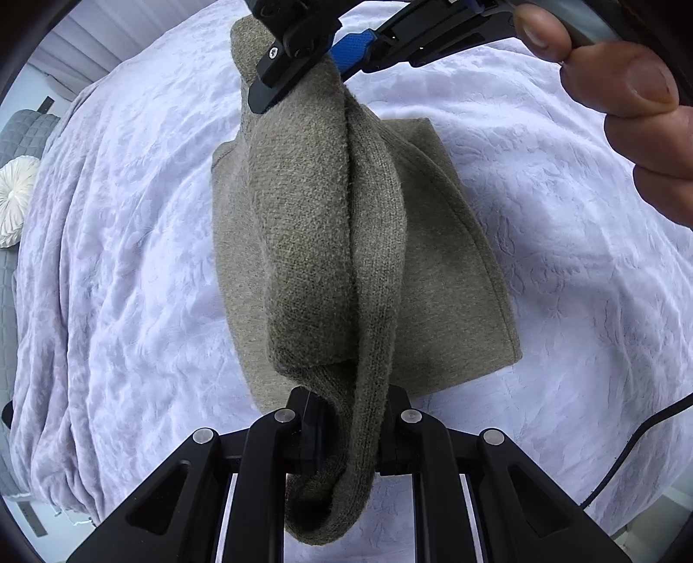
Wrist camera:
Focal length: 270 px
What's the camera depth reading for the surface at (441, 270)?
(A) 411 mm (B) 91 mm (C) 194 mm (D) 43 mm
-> (C) 194 mm
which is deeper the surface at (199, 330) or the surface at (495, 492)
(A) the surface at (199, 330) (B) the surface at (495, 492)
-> (A) the surface at (199, 330)
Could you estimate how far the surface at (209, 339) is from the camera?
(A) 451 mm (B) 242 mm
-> (B) 242 mm
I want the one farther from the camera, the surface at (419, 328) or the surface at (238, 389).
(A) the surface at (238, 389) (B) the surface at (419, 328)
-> (A) the surface at (238, 389)
